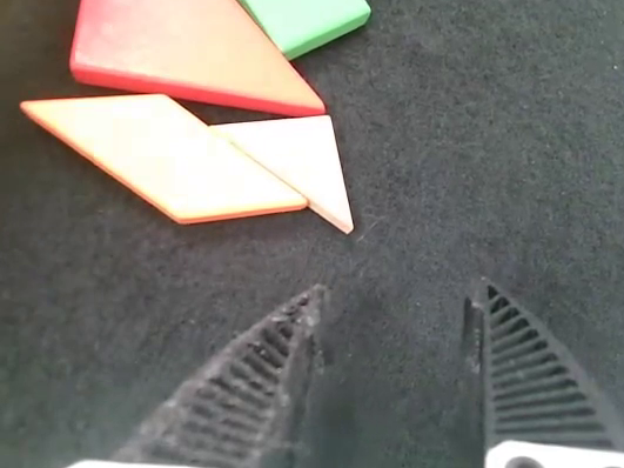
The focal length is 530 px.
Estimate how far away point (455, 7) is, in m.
0.180
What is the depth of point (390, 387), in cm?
14.8
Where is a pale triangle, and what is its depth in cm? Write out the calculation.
Pixel: (300, 161)
Edge pixels: (281, 179), (331, 118)
Apparent size = sqrt((331 - 281)^2 + (179 - 118)^2) = 79 px
Actual size ≈ 2.3 cm
Distance from the camera = focal length * actual size / apparent size = 530 * 2.3 / 79 = 15.4 cm
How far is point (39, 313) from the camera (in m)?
0.127
